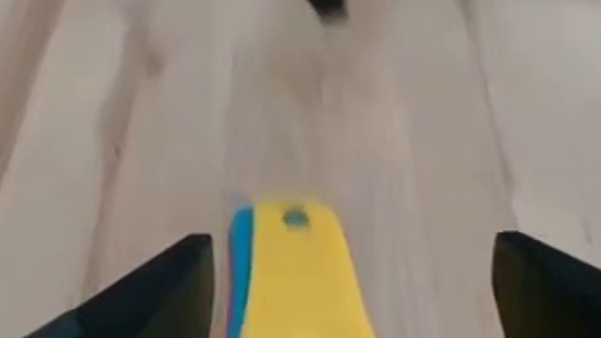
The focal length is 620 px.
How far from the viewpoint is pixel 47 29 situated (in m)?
0.307

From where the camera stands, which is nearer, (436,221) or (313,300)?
(313,300)

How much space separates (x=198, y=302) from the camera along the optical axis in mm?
94

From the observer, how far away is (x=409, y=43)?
0.349 m

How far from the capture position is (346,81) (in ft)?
1.055

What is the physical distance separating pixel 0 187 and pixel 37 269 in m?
0.042

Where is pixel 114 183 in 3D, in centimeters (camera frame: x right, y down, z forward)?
(-7.9, 0.6, 26.2)

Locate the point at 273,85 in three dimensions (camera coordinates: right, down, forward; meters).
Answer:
(-0.014, -0.042, 0.312)

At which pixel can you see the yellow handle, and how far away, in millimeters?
(288,304), 182 millimeters

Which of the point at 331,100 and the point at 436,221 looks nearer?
the point at 436,221

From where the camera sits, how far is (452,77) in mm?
338

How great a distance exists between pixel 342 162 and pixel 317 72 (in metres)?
0.058

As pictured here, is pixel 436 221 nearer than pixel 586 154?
Yes

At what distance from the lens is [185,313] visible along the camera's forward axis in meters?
0.087

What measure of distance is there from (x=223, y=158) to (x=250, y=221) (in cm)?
8.1

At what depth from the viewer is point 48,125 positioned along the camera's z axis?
27.3cm

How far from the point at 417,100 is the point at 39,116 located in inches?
7.25

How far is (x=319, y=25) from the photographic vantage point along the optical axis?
13.50 inches
